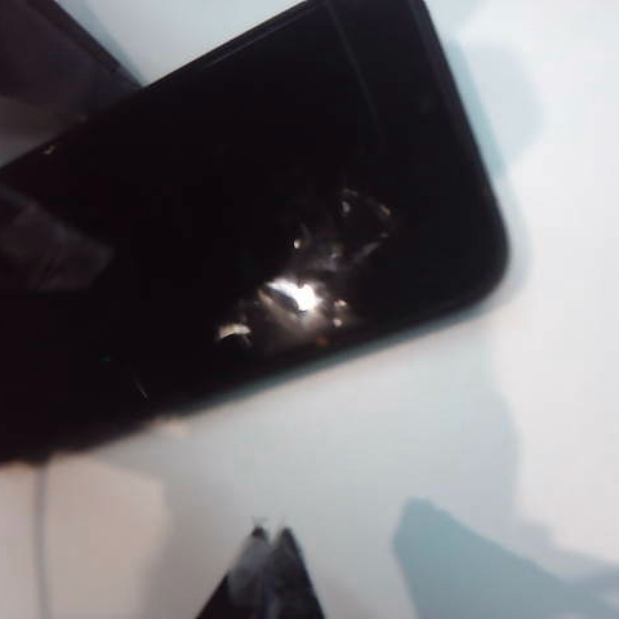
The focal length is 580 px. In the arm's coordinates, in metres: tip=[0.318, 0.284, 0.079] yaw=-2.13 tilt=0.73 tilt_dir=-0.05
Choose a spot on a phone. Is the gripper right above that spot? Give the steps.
Phone: at (288, 196)
Where the gripper would land: (361, 483)
Offset right in the picture ≈ -0.014 m
Offset up in the picture ≈ 0.066 m
Picture right, in the arm's axes = (cos(yaw), sin(yaw)) = (cos(-2.13), sin(-2.13)) = (-0.531, -0.848)
Picture up, in the arm's axes = (-sin(yaw), cos(yaw)) = (0.848, -0.531)
Move = offset right × picture right + offset up × picture up = -0.014 × (-0.531, -0.848) + 0.066 × (0.848, -0.531) = (0.063, -0.023) m
Target = tip + move = (0.318, 0.284) + (0.063, -0.023) = (0.381, 0.261) m
Length of the move = √(0.063² + (-0.023)²) = 0.067 m
Lined up (within 0.02 m)? 0.067 ≥ 0.02, so no
